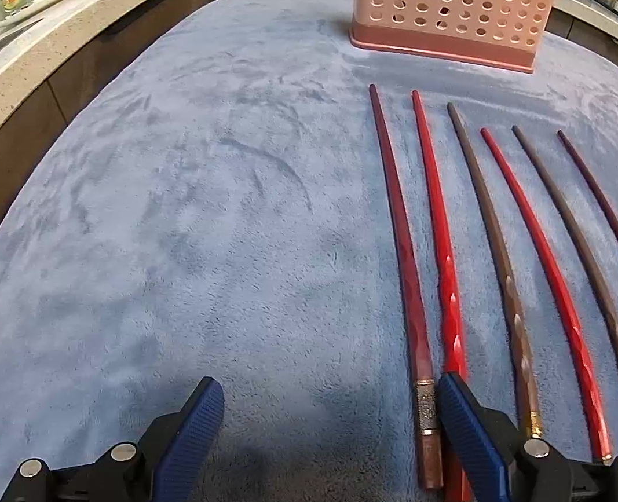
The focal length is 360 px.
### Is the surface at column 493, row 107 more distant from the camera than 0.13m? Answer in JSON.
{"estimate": true}

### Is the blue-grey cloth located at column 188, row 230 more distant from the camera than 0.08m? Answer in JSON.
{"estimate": true}

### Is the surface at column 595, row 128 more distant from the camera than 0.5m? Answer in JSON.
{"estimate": false}

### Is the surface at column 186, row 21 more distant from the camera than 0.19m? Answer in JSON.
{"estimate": true}

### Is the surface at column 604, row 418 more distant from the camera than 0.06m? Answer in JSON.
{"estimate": true}

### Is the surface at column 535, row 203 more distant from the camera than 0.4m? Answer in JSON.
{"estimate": false}

